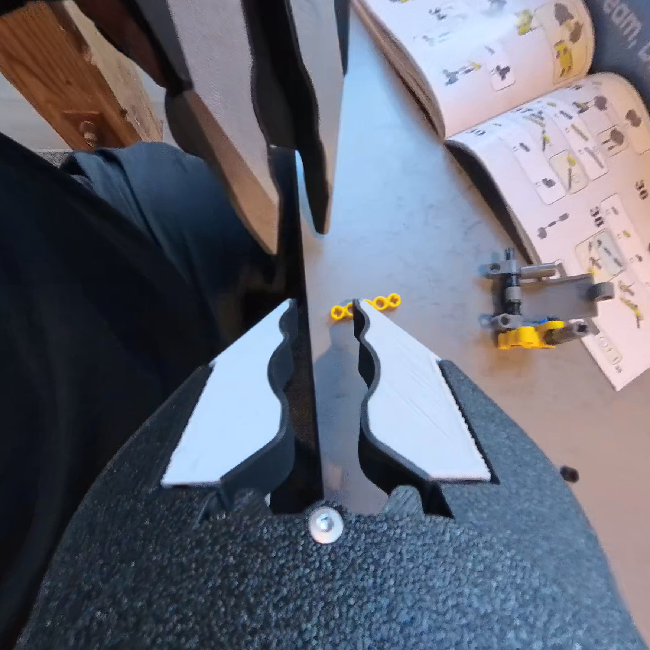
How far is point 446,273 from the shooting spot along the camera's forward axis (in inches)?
6.92

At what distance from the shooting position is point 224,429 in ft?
0.238

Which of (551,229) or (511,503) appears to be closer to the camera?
(511,503)

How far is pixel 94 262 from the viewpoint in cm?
14.7

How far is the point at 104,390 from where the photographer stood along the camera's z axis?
4.97 inches

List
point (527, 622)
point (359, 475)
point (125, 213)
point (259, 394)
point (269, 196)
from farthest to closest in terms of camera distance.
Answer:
point (125, 213) → point (359, 475) → point (269, 196) → point (259, 394) → point (527, 622)

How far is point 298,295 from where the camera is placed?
0.181m

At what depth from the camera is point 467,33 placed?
0.634 ft

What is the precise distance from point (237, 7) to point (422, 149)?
0.130 m

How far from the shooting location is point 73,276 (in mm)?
132

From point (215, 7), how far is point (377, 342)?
0.115 metres

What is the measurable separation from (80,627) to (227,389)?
0.051 m

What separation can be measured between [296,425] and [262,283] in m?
0.194

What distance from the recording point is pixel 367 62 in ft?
0.666

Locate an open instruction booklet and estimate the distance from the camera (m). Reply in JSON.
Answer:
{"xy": [550, 131], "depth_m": 0.187}

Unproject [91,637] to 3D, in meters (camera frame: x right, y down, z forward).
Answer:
(-0.031, 0.042, 0.039)

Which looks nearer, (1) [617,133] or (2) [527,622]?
(2) [527,622]

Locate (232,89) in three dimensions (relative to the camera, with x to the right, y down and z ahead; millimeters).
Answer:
(-31, -78, 103)
